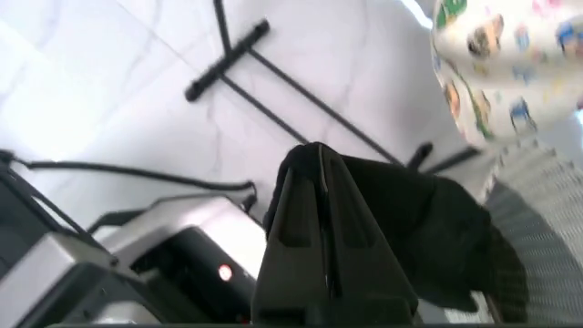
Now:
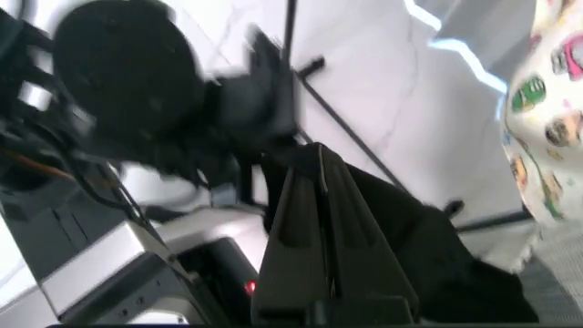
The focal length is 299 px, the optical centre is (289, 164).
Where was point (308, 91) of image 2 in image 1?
[256, 59]
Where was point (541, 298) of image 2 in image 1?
[515, 220]
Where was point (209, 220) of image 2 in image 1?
[170, 212]
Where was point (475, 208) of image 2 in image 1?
[443, 148]
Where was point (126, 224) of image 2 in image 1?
[49, 237]
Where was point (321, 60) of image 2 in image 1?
[264, 24]
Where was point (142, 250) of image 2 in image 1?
[73, 261]
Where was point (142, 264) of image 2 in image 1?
[78, 276]
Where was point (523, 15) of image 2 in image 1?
out of view
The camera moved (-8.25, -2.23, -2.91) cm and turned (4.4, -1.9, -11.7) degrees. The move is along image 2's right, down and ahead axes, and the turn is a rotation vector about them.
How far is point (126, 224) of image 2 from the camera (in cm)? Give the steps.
Same point in image 1: (49, 237)
Lens distortion: small
Without the rotation = (49, 237) rotated by (-4.4, 1.9, 11.7) degrees = (49, 210)
Disparity in x = 49 - 126 = -77 px
Pixels from centre = 49 - 289 = -240 px
Depth = (focal length * move right - pixels from centre * move ahead) / disparity = (299 * (-8.25) - (-240) * (-2.91)) / (-77) = (-2466.75 - 698.4) / (-77) = -3165.15 / (-77) = 41.1 cm
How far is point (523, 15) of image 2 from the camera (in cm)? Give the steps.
Same point in image 1: out of view, so can't triangulate
Depth: about 103.5 cm
